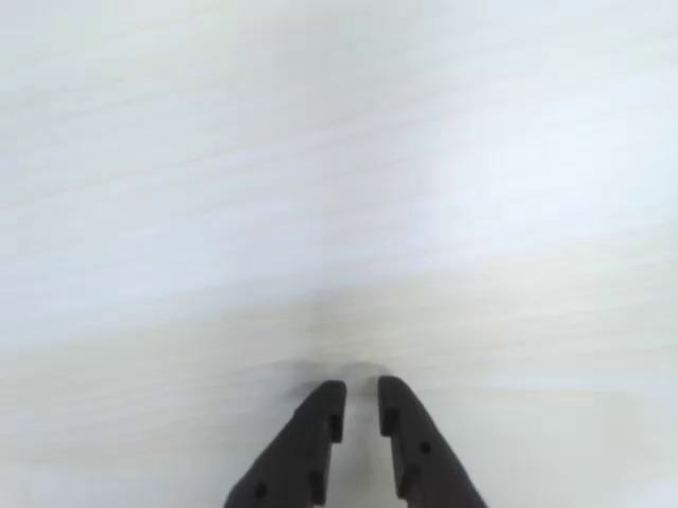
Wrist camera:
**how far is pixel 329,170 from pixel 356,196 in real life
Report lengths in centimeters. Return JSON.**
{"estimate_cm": 1.3}

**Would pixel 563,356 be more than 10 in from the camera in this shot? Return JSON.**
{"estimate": false}

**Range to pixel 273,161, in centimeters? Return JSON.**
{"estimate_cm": 12.8}

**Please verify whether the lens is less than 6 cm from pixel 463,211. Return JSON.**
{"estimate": false}

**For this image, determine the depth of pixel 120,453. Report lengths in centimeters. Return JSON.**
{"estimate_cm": 13.8}

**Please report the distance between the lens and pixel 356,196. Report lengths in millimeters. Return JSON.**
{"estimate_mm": 125}

